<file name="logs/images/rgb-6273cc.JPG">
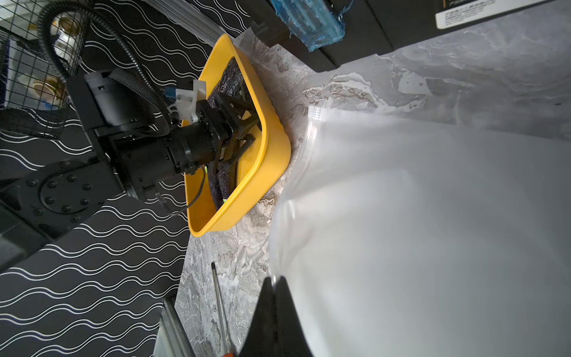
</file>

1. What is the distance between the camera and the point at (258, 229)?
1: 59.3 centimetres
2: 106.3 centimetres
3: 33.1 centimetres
3
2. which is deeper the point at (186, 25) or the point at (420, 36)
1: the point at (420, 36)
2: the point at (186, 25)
2
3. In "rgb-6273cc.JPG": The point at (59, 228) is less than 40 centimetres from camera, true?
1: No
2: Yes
2
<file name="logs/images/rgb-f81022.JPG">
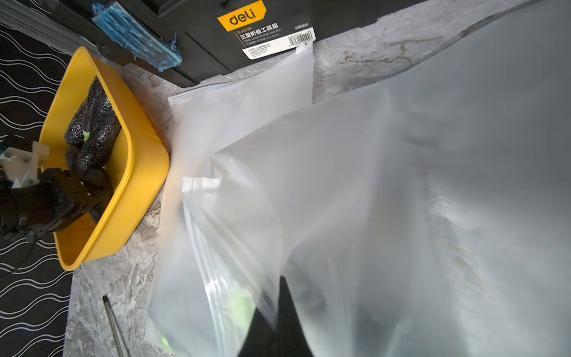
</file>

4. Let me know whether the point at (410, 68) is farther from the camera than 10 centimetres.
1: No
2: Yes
2
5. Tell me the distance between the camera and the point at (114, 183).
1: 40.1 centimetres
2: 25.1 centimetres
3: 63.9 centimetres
1
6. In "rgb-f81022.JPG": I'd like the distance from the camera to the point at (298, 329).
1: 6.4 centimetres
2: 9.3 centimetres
1
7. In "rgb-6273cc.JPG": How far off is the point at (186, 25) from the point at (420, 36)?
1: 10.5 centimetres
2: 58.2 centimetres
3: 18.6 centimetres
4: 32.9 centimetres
2
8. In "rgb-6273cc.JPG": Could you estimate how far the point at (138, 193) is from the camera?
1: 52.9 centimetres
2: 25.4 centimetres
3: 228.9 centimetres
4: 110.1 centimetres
2
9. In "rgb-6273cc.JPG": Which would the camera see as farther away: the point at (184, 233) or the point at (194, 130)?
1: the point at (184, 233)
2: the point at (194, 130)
1
